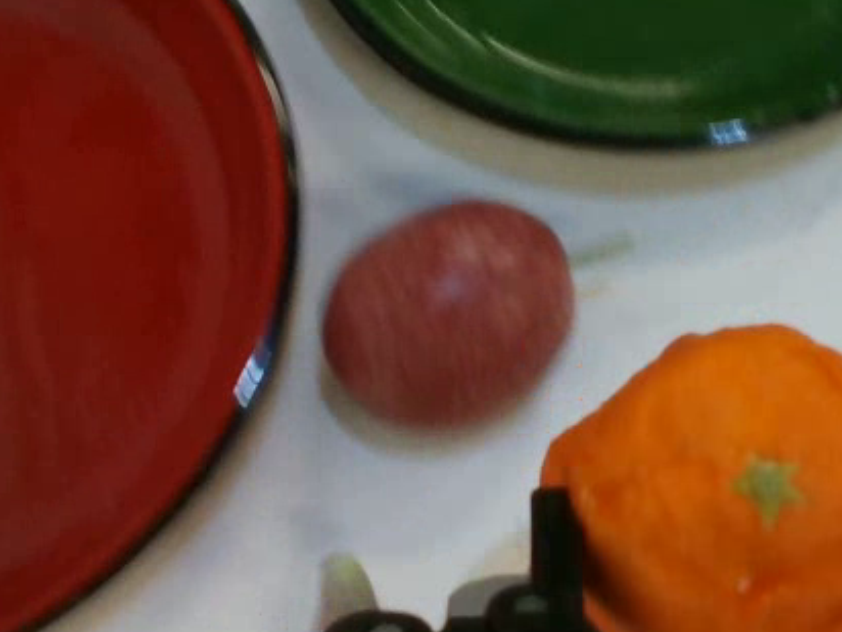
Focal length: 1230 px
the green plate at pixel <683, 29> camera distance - 37.6 cm.
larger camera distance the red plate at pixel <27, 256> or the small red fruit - The red plate.
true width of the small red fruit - 6.9 cm.
